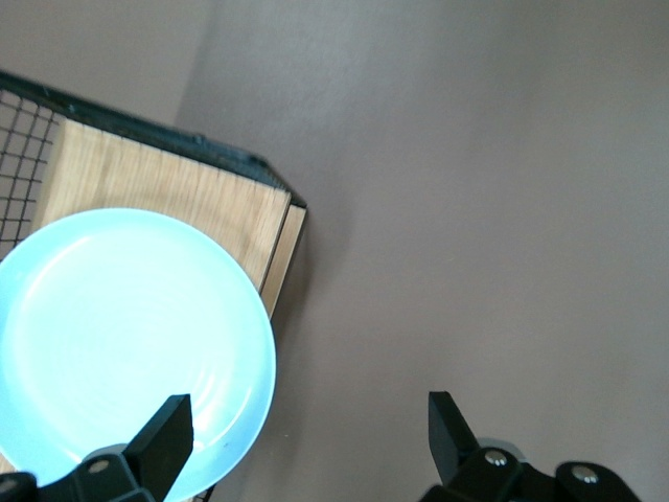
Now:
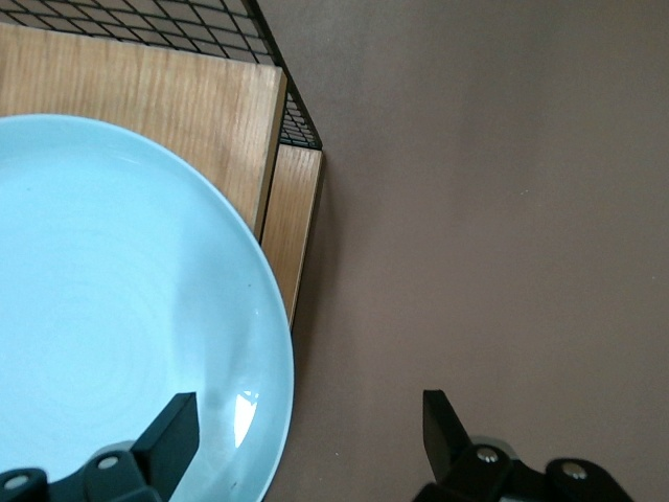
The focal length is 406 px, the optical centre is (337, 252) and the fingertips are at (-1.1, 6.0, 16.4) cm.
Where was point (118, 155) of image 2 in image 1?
[177, 236]
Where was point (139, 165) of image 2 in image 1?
[193, 244]
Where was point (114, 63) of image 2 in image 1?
[183, 172]
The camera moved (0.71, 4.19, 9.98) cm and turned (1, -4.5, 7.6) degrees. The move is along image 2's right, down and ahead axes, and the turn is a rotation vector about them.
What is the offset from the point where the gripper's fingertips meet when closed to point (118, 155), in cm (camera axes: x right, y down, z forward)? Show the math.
In image 1: (177, 236)
Lens distortion: small
With the camera's turn undone = (177, 236) rotated by (-1, 4.5, -7.6) degrees = (213, 262)
Parallax in y = 262 - 155 = 107 px
Pixels from centre = 262 - 252 = 10 px
Depth = (focal length · move down - pixels from centre · move ahead) / parallax = (406 · 4.19 - 10 · 9.98) / 107 = (1701.14 - 99.8) / 107 = 1601.34 / 107 = 15.0 cm
Right of the camera = (x - centre x) · depth / focal length = (118 - 337) · 15.0 / 406 = -8.1 cm
Down from the camera = (y - centre y) · depth / focal length = (155 - 252) · 15.0 / 406 = -3.6 cm
Offset = (right, down, depth) - fingertips = (-8.1, -3.6, 15.0) - (-1.1, 6.0, 16.4) = (-7.0, -9.6, -1.4) cm
If I closed now, would that point be between the fingertips? no
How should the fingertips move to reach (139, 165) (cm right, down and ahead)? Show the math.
In image 1: (193, 244)
Lens distortion: small
With the camera's turn undone = (193, 244) rotated by (-1, 4.5, -7.6) degrees = (229, 268)
Parallax in y = 268 - 165 = 103 px
Pixels from centre = 268 - 252 = 16 px
Depth = (focal length · move down - pixels from centre · move ahead) / parallax = (406 · 4.19 - 16 · 9.98) / 103 = (1701.14 - 159.68) / 103 = 1541.46 / 103 = 15.0 cm
Right of the camera = (x - centre x) · depth / focal length = (139 - 337) · 15.0 / 406 = -7.3 cm
Down from the camera = (y - centre y) · depth / focal length = (165 - 252) · 15.0 / 406 = -3.2 cm
Offset = (right, down, depth) - fingertips = (-7.3, -3.2, 15.0) - (-1.1, 6.0, 16.4) = (-6.2, -9.2, -1.4) cm
If I closed now, would that point be between the fingertips? no
